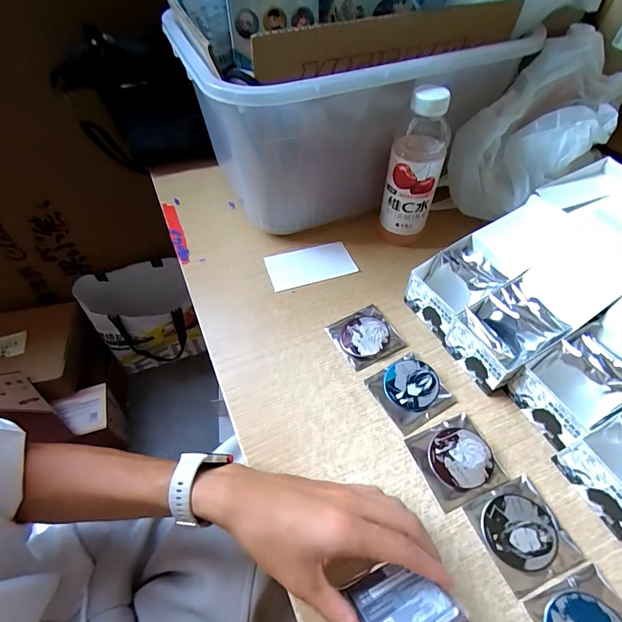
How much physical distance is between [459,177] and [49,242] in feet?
3.934

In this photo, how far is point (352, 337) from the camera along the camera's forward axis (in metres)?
0.446

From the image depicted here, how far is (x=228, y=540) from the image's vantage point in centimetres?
39.0

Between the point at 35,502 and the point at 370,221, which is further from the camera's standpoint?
the point at 370,221

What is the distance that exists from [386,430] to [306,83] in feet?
1.154

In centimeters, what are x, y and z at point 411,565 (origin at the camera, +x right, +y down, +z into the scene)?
(7.0, 17.8, 26.4)

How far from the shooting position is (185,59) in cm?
52.1

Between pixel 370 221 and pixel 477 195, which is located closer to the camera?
pixel 477 195

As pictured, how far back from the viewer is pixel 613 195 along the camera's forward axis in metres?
0.437

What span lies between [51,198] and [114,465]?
103.0cm

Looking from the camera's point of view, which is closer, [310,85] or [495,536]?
[495,536]

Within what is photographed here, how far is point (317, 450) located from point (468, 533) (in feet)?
0.484

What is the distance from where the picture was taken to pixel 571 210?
446 mm

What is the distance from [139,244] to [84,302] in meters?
0.240

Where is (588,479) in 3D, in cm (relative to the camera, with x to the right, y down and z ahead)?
(23.8, 14.5, 32.4)

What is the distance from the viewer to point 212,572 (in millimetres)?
370

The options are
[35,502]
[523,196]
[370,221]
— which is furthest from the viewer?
[370,221]

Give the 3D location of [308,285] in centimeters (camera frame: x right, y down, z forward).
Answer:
(-0.4, -3.5, 51.1)

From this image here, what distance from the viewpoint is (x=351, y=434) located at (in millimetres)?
379

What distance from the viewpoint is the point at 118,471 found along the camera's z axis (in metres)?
0.333

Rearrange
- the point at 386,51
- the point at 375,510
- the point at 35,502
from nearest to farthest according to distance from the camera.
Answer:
the point at 375,510
the point at 35,502
the point at 386,51

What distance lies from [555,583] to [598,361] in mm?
194

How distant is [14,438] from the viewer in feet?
1.129
